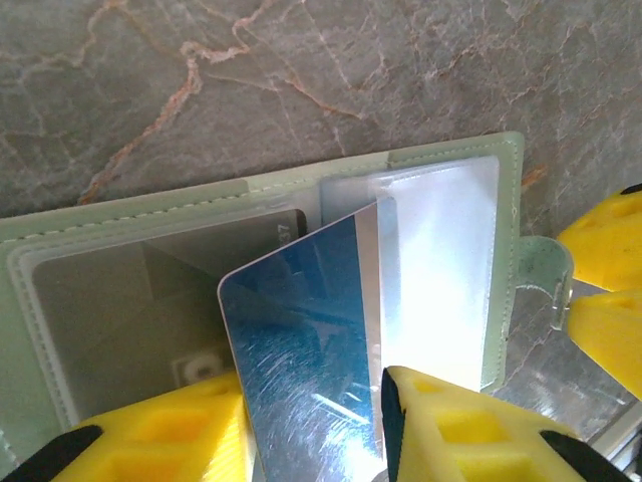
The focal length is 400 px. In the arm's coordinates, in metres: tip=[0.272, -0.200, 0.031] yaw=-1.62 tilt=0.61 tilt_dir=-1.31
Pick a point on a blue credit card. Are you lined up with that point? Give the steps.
Blue credit card: at (300, 331)
Going straight down, the gripper lands at: (321, 388)
Offset right in the picture ~ -0.005 m
Offset up in the picture ~ 0.017 m
Picture right, in the arm's axes = (cos(yaw), sin(yaw)) = (cos(-1.62), sin(-1.62)) = (-0.049, -0.999)
Picture up, in the arm's axes = (-sin(yaw), cos(yaw)) = (0.999, -0.049)
Move = offset right * picture right + offset up * picture up = -0.005 * (-0.049, -0.999) + 0.017 * (0.999, -0.049) = (0.017, 0.004) m
Target = tip + move = (0.272, -0.200) + (0.017, 0.004) = (0.289, -0.196) m
Distance to move = sqrt(0.017**2 + 0.004**2) = 0.017 m
Lined up (within 0.02 m)? 0.017 < 0.02, so yes
